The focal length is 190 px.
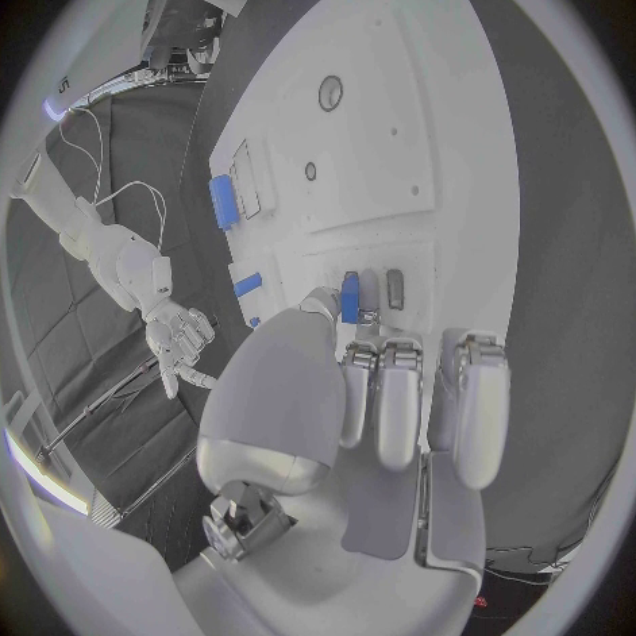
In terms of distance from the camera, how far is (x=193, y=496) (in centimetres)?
65.5

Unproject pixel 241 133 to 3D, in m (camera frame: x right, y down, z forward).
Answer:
(-0.092, -0.175, 0.165)

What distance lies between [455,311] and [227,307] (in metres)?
0.512

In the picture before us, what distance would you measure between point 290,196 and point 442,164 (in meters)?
0.122

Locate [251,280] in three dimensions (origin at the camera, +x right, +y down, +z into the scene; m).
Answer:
(-0.081, -0.037, 0.214)

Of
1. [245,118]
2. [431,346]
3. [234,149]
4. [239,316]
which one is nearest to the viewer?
[431,346]

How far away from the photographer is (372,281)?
12.1 centimetres

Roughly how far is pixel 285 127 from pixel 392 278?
13.3cm

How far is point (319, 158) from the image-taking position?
11.4cm

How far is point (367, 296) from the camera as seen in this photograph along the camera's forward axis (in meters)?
0.123

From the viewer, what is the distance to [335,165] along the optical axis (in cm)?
10.8

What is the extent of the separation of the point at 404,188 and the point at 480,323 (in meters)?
0.077

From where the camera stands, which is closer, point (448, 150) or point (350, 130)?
point (448, 150)

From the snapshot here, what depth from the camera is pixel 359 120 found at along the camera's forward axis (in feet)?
0.275

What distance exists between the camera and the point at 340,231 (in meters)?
0.132

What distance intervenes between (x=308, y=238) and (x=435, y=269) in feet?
0.349

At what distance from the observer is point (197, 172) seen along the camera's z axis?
323mm

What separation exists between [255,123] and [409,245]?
0.180 meters

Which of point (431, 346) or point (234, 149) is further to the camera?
point (234, 149)

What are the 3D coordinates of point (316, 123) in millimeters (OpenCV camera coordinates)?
(-2, -110, 103)

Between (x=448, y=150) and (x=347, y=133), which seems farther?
(x=347, y=133)

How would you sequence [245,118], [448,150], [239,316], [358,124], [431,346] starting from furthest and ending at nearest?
[239,316]
[245,118]
[431,346]
[358,124]
[448,150]

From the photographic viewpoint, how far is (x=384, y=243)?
0.363ft
